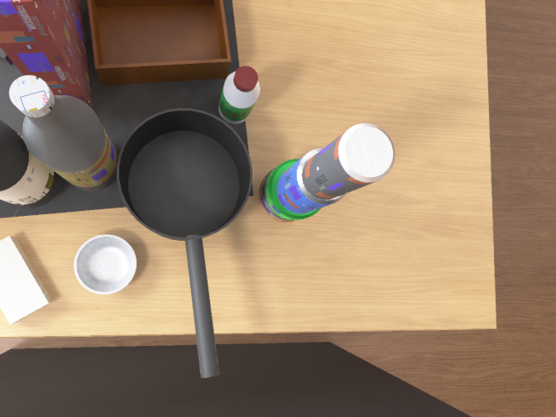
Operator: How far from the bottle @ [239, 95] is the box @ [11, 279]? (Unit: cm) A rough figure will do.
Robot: The distance separating the box @ [11, 279] and the bottle @ [239, 95] is roughly 38cm.
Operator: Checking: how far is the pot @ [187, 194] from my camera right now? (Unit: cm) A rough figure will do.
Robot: The scene depth at the pot @ [187, 194] is 70cm.
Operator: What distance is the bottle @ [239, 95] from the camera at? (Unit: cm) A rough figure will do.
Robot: Measured from the camera, the bottle @ [239, 95] is 63cm away.
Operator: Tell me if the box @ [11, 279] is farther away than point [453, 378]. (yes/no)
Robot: no
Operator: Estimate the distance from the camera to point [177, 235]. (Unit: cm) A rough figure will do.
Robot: Point [177, 235] sits 69cm from the camera.
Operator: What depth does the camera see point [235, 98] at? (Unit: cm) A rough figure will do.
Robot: The camera is separated from point [235, 98] by 64cm.
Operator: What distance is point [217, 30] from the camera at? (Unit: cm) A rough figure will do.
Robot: Relative to the camera, point [217, 30] sits at a depth of 74cm.
